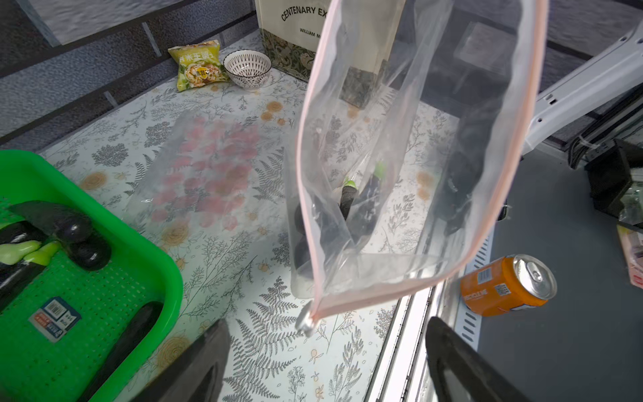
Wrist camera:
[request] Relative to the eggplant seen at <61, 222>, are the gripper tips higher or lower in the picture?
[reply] Lower
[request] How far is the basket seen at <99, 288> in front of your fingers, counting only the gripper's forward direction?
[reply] Around 6.9 inches
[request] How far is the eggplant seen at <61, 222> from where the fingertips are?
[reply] Around 15.3 inches
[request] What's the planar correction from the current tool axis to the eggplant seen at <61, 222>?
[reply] Left: 13.3 inches, down: 2.6 inches
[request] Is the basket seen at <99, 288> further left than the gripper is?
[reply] Yes
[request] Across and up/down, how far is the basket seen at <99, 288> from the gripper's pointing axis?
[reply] Left: 12.9 inches, down: 6.6 inches
